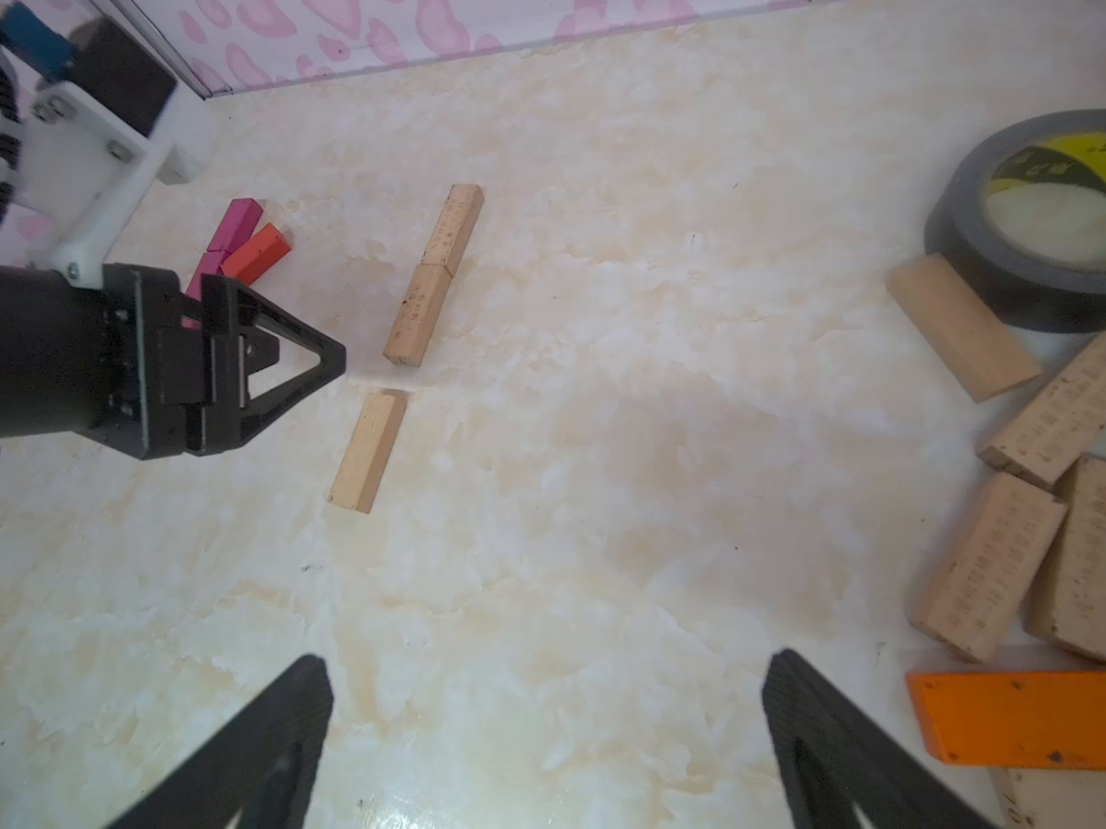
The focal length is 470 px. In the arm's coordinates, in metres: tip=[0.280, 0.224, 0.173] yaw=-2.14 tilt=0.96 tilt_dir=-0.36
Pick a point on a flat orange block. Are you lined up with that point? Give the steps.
Flat orange block: pixel (1056, 717)
Where the gripper would land, going straight down: (634, 672)
Gap right in the picture ≈ 0.160 m
Gap up in the picture ≈ -0.013 m
Picture right, in the arm's axes = (cos(yaw), sin(yaw)) = (cos(-2.14), sin(-2.14)) = (-0.539, -0.842)
Picture up, in the arm's axes = (-sin(yaw), cos(yaw)) = (0.842, -0.539)
Move = gap right × picture right + gap up × picture up = 0.160 × (-0.539, -0.842) + (-0.013) × (0.842, -0.539) = (-0.097, -0.128) m
Goal = tip + move = (0.280, 0.224) + (-0.097, -0.128) = (0.183, 0.096) m
Length of the move = √((-0.097)² + (-0.128)²) = 0.161 m
Lined up (within 0.02 m)? 0.161 ≥ 0.02, so no
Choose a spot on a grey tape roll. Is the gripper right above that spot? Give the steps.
Grey tape roll: pixel (1066, 215)
Where the gripper would land, going straight down: (634, 672)
Gap right in the picture ≈ 0.254 m
Gap up in the picture ≈ 0.209 m
Picture right, in the arm's axes = (cos(yaw), sin(yaw)) = (cos(-2.14), sin(-2.14)) = (-0.539, -0.842)
Picture up, in the arm's axes = (-sin(yaw), cos(yaw)) = (0.842, -0.539)
Move = gap right × picture right + gap up × picture up = 0.254 × (-0.539, -0.842) + 0.209 × (0.842, -0.539) = (0.039, -0.327) m
Goal = tip + move = (0.280, 0.224) + (0.039, -0.327) = (0.319, -0.103) m
Length of the move = √(0.039² + (-0.327)²) = 0.329 m
Lined up (within 0.02 m)? 0.329 ≥ 0.02, so no
